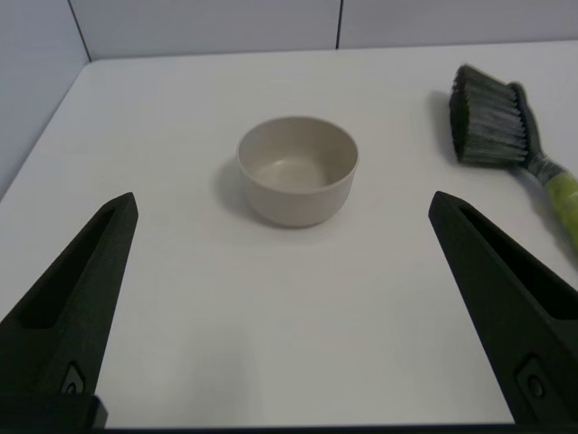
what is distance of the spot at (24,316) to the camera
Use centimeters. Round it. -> The spot at (24,316) has a depth from the camera of 7 centimeters.
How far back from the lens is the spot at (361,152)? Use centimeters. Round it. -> Along the camera's viewing axis, the spot at (361,152) is 47 centimeters out.
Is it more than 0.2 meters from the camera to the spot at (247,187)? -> Yes.
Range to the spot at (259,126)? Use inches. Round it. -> The spot at (259,126) is at a depth of 16 inches.
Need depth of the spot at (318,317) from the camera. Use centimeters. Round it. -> The camera sees the spot at (318,317) at a depth of 32 centimeters.
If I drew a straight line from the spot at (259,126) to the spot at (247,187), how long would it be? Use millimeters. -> The spot at (259,126) and the spot at (247,187) are 76 millimeters apart.
